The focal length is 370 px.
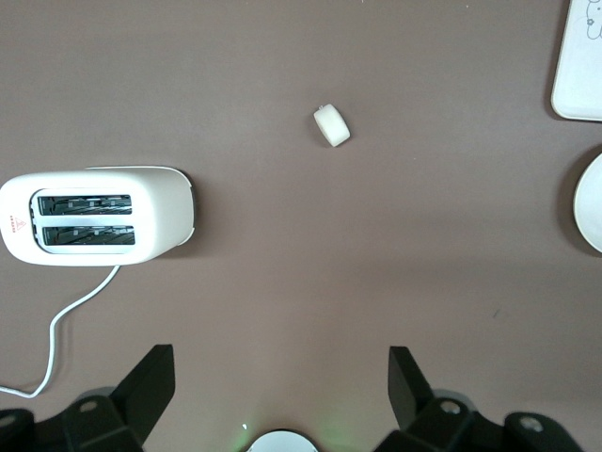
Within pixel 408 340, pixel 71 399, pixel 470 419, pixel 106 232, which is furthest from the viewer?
pixel 71 399

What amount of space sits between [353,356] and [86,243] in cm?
47.8

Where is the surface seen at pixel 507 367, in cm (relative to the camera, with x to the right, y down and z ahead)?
(37.4, 25.3, 66.4)

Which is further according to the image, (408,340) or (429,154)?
(408,340)

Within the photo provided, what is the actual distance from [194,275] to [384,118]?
425mm

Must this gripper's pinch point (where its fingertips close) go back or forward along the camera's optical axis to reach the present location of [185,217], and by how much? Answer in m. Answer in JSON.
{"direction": "forward", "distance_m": 0.416}

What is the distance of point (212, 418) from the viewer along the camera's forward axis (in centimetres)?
70.4

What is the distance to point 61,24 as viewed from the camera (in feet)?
1.919

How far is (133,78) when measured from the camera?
596 millimetres

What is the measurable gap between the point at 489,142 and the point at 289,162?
33.1cm

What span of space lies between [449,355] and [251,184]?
0.472m

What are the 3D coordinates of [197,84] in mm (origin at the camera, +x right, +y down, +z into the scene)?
(-175, -239, 594)

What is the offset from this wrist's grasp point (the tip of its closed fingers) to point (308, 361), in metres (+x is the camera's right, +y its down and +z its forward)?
(0.018, 0.181, 0.511)

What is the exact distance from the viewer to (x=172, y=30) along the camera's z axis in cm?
58.1

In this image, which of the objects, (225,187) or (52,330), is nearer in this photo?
(225,187)

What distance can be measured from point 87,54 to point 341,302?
1.958 ft

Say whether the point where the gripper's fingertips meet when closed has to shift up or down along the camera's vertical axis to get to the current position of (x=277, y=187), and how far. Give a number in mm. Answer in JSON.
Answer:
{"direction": "up", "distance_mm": 134}

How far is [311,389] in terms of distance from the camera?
2.249 feet

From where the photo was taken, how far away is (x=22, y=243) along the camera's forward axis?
19.35 inches

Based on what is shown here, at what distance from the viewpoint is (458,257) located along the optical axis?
2.070ft

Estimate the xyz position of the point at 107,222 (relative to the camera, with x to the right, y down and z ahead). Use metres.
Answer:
(-0.268, -0.010, 0.496)

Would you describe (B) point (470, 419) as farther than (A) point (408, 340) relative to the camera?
No

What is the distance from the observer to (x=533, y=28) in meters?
0.563

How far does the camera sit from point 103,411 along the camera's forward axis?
10.6 centimetres

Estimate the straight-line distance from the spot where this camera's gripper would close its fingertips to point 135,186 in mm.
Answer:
390

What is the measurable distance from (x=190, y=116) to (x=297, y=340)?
434 mm

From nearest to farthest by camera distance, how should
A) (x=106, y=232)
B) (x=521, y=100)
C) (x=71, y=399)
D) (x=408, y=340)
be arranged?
(x=106, y=232) < (x=521, y=100) < (x=408, y=340) < (x=71, y=399)
